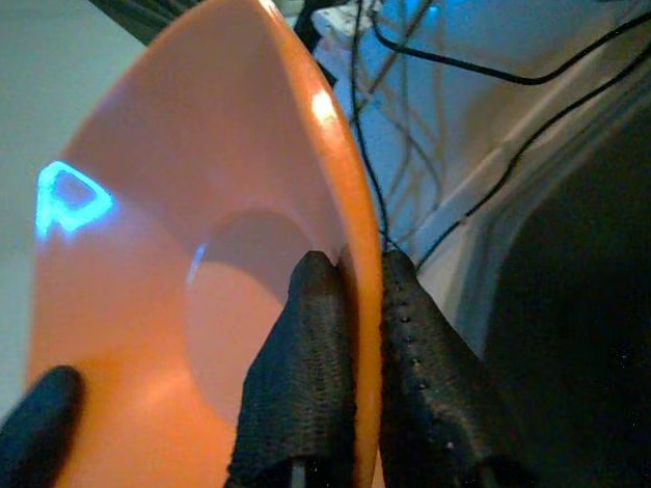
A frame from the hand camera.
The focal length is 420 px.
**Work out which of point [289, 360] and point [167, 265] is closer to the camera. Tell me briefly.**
Between point [289, 360] and point [167, 265], the one closer to the camera is point [289, 360].

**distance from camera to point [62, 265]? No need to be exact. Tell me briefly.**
Measured from the camera, point [62, 265] is 0.21 m away.

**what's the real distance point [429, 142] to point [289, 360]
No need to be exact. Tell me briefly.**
The 3D distance between point [429, 142] and point [289, 360] comes to 0.50 m.

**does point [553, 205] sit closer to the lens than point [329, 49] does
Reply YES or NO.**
YES

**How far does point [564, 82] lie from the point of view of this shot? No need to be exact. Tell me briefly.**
Point [564, 82] sits 0.42 m from the camera.

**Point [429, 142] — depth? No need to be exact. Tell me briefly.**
In camera coordinates, point [429, 142] has a depth of 0.52 m.

